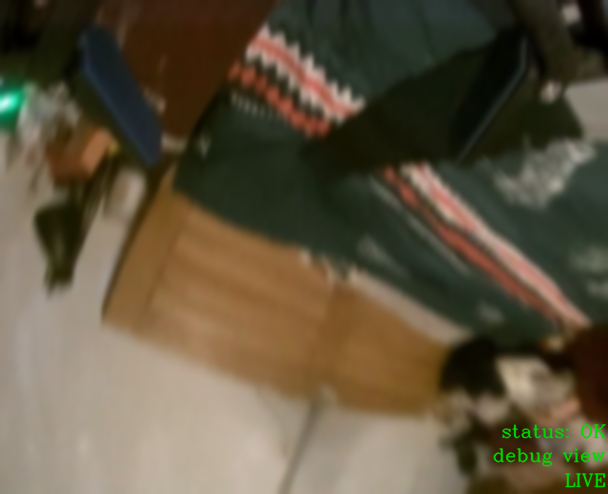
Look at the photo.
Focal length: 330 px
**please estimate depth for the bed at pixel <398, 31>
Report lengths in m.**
0.388

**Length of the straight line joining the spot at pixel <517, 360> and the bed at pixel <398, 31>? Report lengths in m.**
1.452

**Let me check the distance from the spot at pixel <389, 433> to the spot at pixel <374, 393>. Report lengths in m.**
0.265

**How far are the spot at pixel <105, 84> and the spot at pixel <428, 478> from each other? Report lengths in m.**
2.102

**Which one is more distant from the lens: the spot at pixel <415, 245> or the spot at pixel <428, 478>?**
spot at pixel <428, 478>

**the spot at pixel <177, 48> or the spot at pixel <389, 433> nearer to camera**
spot at pixel <177, 48>

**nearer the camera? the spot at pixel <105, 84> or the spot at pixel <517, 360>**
spot at pixel <105, 84>

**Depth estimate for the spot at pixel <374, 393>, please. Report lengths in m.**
1.343

